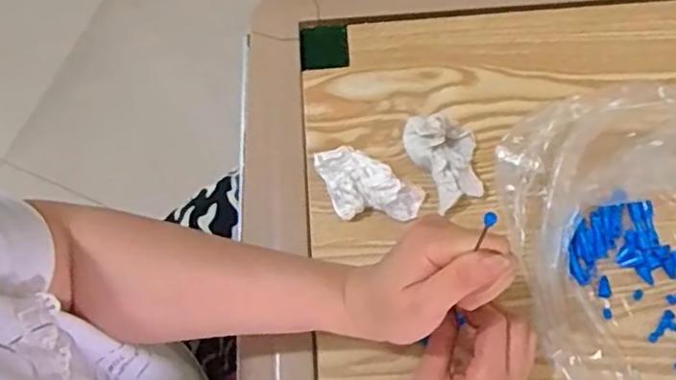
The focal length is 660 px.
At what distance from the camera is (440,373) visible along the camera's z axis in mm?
422

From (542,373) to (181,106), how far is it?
0.97 metres

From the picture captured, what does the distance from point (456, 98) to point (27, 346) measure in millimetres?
375

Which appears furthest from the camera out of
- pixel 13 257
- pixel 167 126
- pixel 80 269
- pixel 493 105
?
pixel 167 126

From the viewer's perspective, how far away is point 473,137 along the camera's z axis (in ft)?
1.78

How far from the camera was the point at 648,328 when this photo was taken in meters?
0.49

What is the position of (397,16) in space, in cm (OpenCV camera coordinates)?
(5.3, -15.5, 58.8)

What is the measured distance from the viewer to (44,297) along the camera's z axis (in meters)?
0.37

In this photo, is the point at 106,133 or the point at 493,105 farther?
the point at 106,133

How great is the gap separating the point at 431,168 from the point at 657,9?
262mm

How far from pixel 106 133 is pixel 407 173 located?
941 mm

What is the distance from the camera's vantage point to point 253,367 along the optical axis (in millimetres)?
501

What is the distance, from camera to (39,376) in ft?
1.11

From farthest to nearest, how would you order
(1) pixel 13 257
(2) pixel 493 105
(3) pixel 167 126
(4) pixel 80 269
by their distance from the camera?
(3) pixel 167 126, (2) pixel 493 105, (4) pixel 80 269, (1) pixel 13 257

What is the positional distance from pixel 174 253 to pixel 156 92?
0.98 metres

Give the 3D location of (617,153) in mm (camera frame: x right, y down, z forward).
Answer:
(219, -29, 513)

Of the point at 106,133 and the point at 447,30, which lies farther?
the point at 106,133

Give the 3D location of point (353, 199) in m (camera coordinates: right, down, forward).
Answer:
(0.012, 0.007, 0.514)

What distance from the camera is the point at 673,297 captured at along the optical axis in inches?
19.70

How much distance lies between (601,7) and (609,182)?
0.580 ft

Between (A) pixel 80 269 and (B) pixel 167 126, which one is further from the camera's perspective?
(B) pixel 167 126

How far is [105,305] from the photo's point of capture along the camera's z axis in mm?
409

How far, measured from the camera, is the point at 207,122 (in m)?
1.26
